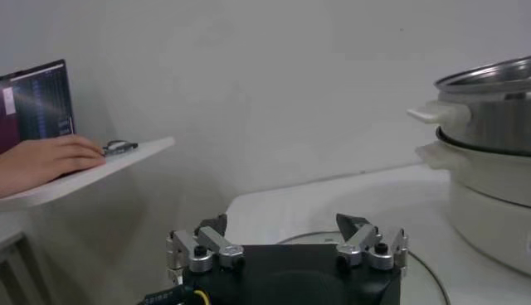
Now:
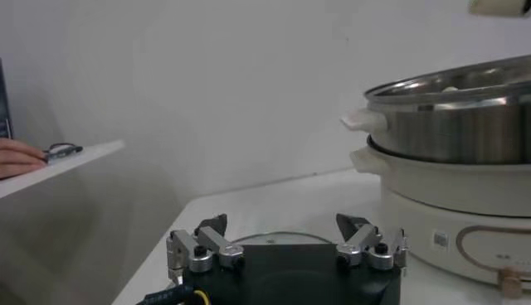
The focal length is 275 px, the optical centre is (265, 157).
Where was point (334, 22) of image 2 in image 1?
[388, 13]
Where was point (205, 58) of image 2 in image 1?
[252, 55]
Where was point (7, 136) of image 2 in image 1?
[71, 133]
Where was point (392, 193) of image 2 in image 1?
[469, 191]
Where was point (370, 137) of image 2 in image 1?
[440, 130]
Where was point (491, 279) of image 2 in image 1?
out of view
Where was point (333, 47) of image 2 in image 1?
[385, 39]
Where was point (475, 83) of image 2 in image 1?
out of view
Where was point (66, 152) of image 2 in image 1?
[124, 148]
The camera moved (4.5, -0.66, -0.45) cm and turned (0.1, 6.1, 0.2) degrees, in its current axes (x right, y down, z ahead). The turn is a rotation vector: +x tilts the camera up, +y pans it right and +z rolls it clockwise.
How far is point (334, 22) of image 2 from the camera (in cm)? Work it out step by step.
Same point in image 1: (388, 13)
Lens distortion: small
Without the rotation = (388, 13) rotated by (-0.1, -6.1, -0.2) degrees = (354, 19)
Parallax in x = 354 - 334 = 20 px
Pixels from centre = 354 - 265 = 89 px
Depth = (focal length * move right - pixels from centre * move ahead) / parallax = (275 * 4.5 - 89 * (-0.45)) / 20 = (1237.5 - (-40.05)) / 20 = 1277.55 / 20 = 63.9 cm
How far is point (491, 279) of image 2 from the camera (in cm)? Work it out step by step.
Same point in image 1: out of view, so can't triangulate
Estimated depth: about 28.1 cm
